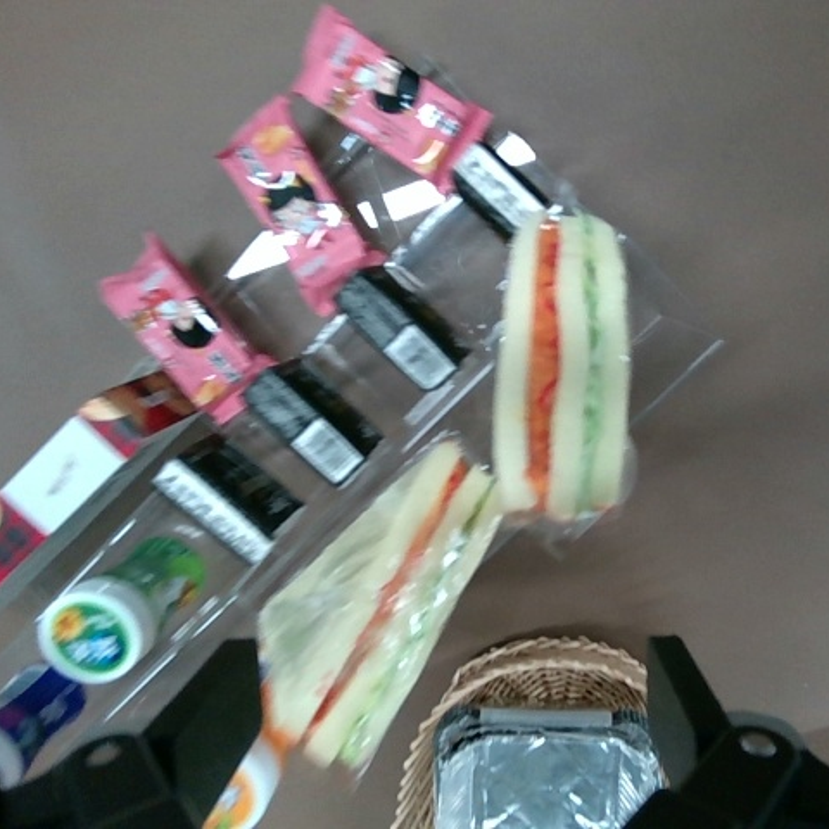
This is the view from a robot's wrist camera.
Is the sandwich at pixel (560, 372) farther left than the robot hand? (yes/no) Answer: no
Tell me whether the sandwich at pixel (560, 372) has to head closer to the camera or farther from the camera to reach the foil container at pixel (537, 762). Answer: farther
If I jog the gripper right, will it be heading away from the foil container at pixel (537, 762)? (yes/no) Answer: no
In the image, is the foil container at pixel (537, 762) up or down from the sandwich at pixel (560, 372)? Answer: down
